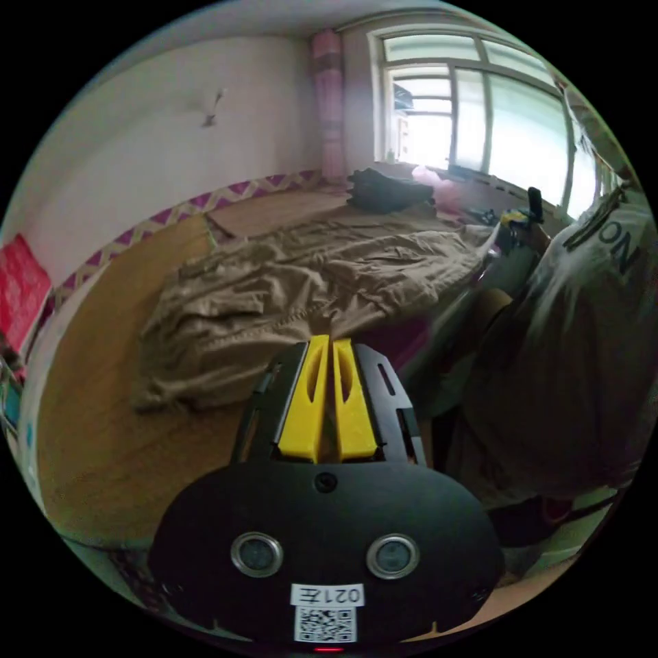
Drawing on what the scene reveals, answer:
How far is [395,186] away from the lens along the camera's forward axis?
71.5 centimetres

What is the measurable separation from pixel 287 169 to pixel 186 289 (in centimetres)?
215.4

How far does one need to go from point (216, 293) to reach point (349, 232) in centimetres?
44.5

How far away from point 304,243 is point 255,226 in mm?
428

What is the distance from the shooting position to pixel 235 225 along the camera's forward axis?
803 mm

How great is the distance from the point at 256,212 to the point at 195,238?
1.417ft

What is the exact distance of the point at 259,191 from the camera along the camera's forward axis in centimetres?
159.8

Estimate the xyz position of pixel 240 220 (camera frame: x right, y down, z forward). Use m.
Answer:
(-0.495, -0.622, 0.872)

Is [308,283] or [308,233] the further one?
[308,233]

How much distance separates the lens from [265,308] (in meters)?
0.301

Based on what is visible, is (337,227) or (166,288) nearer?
(166,288)

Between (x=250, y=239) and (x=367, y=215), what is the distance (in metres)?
0.508

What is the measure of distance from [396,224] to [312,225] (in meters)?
0.328

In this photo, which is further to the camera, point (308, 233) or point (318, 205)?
point (318, 205)

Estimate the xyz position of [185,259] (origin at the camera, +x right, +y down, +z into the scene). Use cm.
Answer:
(-51.8, -26.7, 53.5)

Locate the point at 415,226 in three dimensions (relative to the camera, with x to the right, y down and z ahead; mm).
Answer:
(330, -431, 656)

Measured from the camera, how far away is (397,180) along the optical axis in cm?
70.2

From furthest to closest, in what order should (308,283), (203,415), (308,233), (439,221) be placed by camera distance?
(439,221)
(308,233)
(308,283)
(203,415)

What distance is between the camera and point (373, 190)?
75.1cm

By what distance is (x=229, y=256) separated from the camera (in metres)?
0.449

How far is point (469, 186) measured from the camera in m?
1.001

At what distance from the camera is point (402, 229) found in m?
0.616

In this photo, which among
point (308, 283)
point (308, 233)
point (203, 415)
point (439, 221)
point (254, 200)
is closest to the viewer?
point (203, 415)
